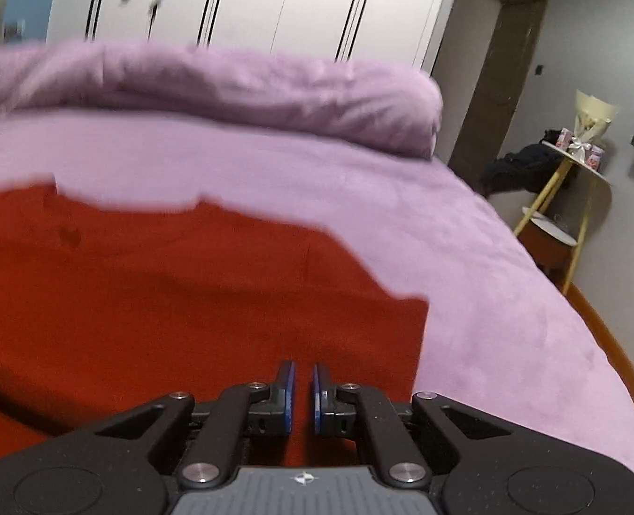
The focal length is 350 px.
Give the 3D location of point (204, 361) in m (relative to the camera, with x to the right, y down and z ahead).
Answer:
(-0.053, 0.049, 0.154)

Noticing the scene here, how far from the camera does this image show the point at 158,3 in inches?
58.19

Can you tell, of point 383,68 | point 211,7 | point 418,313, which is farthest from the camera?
point 211,7

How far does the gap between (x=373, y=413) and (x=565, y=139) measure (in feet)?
6.233

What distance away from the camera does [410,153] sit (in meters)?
0.717

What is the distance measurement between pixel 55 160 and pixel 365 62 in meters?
0.704

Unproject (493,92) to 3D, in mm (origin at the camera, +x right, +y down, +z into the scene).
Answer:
(1651, -1574, 2724)

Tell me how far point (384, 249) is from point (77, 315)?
248mm

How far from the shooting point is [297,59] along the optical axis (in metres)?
0.725

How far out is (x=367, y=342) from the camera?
0.602ft

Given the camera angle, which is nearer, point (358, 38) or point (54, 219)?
point (54, 219)

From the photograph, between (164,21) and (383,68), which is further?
(164,21)

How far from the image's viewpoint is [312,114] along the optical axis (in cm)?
64.6

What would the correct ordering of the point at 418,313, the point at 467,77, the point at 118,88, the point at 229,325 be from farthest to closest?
the point at 467,77, the point at 118,88, the point at 418,313, the point at 229,325

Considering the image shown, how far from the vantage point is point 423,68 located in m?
1.743

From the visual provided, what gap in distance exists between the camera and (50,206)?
23.7 cm

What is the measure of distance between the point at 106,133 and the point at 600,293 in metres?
2.027

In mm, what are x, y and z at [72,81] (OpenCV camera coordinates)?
(-528, -403, 558)

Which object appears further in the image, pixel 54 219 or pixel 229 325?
pixel 54 219

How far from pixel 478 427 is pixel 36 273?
0.790 feet

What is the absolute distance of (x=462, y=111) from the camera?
3225 mm

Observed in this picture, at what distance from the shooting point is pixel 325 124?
0.659 m

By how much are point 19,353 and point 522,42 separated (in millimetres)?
3524
